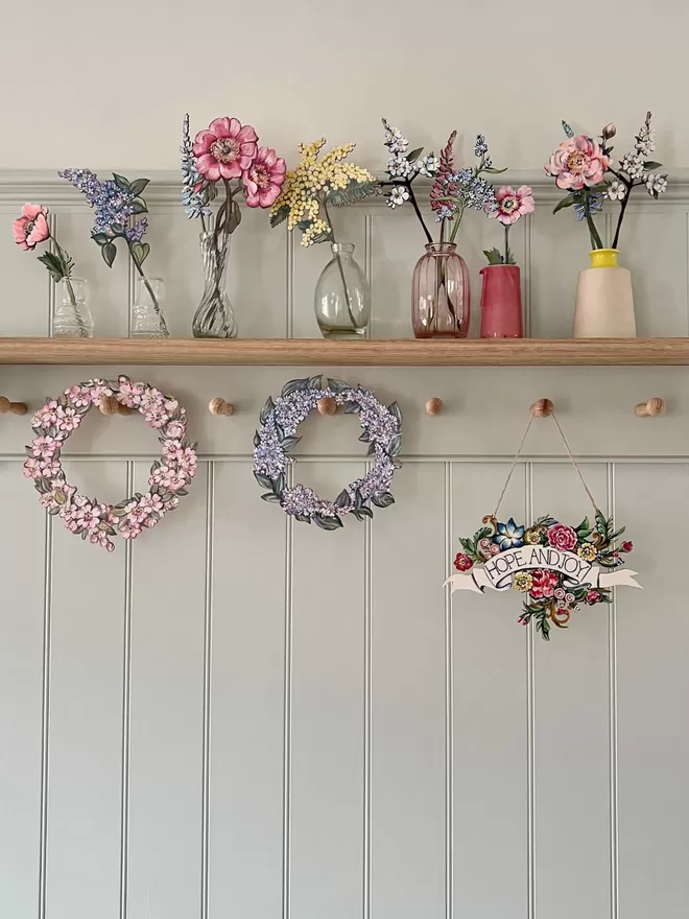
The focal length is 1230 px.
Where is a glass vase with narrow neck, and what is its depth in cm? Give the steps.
Location: (214, 290)
Edge pixels: (214, 233), (214, 337)
Size in the image = 337 − 233 = 104 px
Actual size ≈ 13.6 cm
Distance = focal length × actual size ÷ size in the image = 1230 × 13.6 ÷ 104 = 160.8 cm
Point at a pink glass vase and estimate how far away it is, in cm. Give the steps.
Location: (441, 293)
Edge pixels: (440, 337), (441, 242)
Size in the image = √((441 − 440)² + (337 − 242)²) = 95 px
Actual size ≈ 12.3 cm
Distance = focal length × actual size ÷ size in the image = 1230 × 12.3 ÷ 95 = 159.3 cm
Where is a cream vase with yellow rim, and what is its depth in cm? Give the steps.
Location: (604, 299)
Edge pixels: (604, 249), (604, 337)
Size in the image = 337 − 249 = 88 px
Actual size ≈ 11.5 cm
Distance = focal length × actual size ÷ size in the image = 1230 × 11.5 ÷ 88 = 160.7 cm
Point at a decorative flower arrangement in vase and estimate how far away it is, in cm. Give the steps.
Location: (200, 188)
Edge pixels: (211, 336), (232, 119)
Size in the image = √((232 − 211)² + (336 − 119)²) = 218 px
Actual size ≈ 28.0 cm
Distance = focal length × actual size ÷ size in the image = 1230 × 28.0 ÷ 218 = 158.0 cm
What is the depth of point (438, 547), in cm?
165.0
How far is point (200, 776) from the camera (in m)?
1.642
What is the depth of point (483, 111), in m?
1.672
